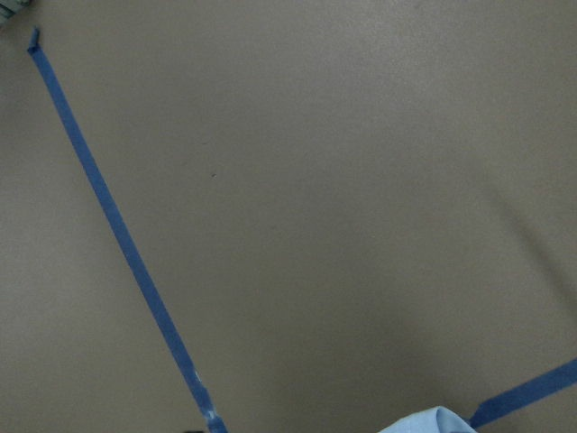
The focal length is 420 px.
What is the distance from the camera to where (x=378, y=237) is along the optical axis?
22.7 cm

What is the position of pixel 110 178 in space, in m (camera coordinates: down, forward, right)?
(-0.025, 0.276, -0.119)

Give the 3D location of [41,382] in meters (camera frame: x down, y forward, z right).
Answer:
(0.111, 0.276, -0.166)

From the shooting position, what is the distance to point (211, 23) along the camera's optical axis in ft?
0.868

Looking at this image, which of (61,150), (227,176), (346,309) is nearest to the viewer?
(346,309)

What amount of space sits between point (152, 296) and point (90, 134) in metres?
0.118

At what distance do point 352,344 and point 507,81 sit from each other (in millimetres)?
160

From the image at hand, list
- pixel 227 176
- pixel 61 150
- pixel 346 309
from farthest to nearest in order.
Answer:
pixel 61 150 → pixel 227 176 → pixel 346 309

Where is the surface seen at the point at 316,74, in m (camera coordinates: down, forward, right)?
(-0.082, 0.244, 0.016)

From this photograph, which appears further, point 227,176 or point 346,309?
point 227,176

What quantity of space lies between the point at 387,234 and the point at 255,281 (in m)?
0.080

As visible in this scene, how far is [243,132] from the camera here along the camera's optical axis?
9.98 inches

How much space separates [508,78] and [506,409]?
0.545 ft

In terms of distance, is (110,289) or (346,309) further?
(110,289)

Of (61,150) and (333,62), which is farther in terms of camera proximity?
(61,150)

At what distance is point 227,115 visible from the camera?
257 millimetres

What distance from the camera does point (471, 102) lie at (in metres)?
0.220

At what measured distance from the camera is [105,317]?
26.9 cm

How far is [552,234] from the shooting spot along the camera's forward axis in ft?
0.671

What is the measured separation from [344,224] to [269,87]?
9.4 cm

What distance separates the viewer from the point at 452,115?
22.2 centimetres

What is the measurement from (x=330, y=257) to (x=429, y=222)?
0.056 metres

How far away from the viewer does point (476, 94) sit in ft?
0.720
